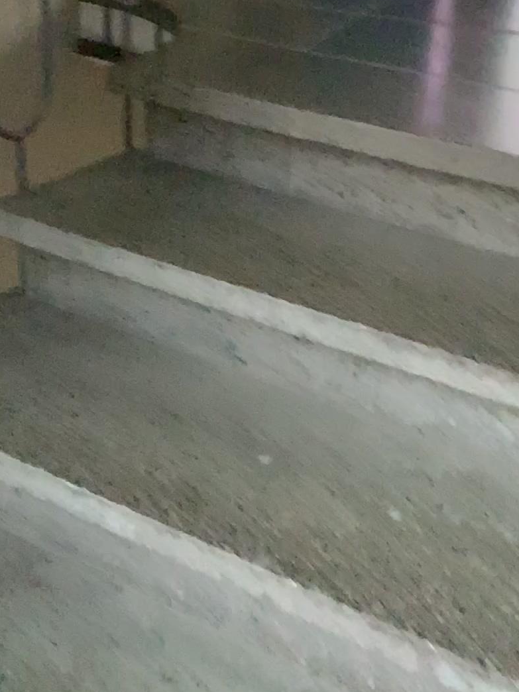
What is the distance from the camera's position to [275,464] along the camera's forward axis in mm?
1372

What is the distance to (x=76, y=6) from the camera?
2.51 metres

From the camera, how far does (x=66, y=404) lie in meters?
1.48

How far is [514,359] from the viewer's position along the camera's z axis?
1317 millimetres

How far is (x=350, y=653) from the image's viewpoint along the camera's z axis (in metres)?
1.23

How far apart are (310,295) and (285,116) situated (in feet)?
1.32

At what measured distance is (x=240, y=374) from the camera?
1.54 m

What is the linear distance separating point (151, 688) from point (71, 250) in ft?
2.05

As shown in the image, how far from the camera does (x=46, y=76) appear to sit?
253 cm

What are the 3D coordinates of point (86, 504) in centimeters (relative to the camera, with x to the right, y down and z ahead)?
(-21, 19, 132)

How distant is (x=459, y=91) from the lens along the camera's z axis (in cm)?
178

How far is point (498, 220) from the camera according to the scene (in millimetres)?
1577

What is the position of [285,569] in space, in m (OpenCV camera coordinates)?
(0.03, 0.25, 1.21)

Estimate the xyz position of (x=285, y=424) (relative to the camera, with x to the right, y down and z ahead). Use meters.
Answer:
(0.04, 0.11, 1.45)
